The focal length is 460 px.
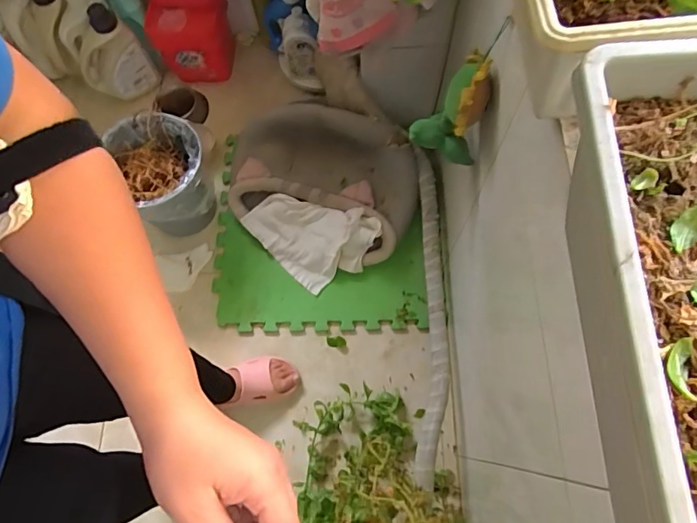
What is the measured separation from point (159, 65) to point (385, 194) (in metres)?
0.81

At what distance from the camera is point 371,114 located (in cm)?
118.4

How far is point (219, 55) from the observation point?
1.37 metres

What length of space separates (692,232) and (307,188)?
99.8 cm

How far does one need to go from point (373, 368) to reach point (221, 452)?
0.89 meters

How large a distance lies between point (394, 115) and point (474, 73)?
52.4 centimetres

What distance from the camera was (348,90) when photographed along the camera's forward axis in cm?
119.5

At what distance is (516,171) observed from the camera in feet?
3.60

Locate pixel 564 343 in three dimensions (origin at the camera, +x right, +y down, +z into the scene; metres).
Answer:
(0.511, 0.193, 1.084)

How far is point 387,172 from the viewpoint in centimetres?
120.9

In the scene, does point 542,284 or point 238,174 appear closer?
point 542,284

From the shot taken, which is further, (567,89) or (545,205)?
(545,205)

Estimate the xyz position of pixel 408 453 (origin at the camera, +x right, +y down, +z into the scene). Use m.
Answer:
(0.137, 0.435, 1.042)

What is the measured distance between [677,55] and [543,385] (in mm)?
903

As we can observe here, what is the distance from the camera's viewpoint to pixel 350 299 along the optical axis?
119.3 centimetres

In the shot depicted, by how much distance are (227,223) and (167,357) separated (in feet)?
3.33

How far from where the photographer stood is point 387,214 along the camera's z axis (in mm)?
1200

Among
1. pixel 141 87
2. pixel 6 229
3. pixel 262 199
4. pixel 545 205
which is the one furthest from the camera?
pixel 141 87

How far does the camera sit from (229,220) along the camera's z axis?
125.8 cm

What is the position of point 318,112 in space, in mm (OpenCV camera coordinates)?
(-79, -389, 1201)

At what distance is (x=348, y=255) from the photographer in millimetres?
1172

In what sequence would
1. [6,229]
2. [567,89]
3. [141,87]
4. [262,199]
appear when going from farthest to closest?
[141,87], [262,199], [567,89], [6,229]

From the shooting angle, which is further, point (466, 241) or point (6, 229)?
point (466, 241)
